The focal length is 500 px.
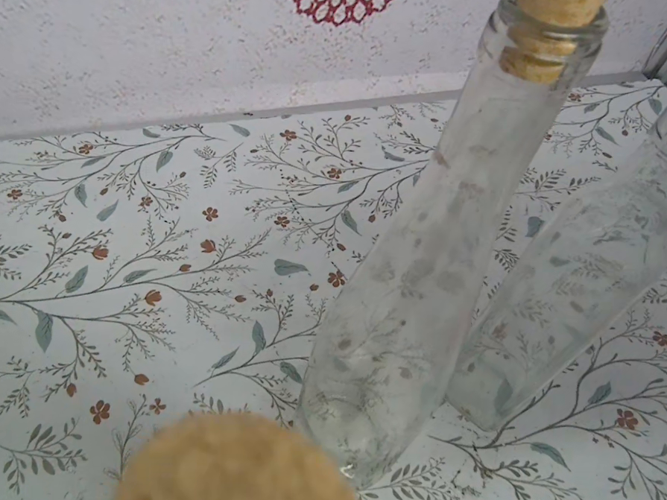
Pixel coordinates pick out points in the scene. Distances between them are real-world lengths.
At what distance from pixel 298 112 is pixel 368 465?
0.40m

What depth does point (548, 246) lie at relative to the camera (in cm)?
31.5

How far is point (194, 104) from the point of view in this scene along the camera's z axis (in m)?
0.61

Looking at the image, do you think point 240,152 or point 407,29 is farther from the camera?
point 407,29

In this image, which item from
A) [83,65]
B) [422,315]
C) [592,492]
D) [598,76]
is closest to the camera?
[422,315]

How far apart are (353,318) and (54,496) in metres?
0.26

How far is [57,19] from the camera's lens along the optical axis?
0.48m

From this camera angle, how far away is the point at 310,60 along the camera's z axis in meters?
0.63

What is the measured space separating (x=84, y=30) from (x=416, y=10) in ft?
1.28

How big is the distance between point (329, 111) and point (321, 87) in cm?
5.5

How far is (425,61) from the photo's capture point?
68.8cm

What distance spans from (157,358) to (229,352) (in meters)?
0.06

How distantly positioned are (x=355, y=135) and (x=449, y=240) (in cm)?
41.0

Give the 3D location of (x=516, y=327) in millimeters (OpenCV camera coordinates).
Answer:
(113, 46, 355)

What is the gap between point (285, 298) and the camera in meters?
0.46

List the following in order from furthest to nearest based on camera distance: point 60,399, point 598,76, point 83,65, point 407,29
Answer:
point 598,76 → point 407,29 → point 83,65 → point 60,399

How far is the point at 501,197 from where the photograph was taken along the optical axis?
0.20 m

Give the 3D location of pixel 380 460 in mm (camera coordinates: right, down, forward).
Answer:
(27, 128, 340)

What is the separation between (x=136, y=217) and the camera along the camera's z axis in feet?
1.58

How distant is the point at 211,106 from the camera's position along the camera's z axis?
0.62 m

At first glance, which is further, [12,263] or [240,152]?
[240,152]

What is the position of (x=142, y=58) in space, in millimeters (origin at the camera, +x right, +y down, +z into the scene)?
(-223, -210, 546)

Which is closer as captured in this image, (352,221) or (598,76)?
(352,221)
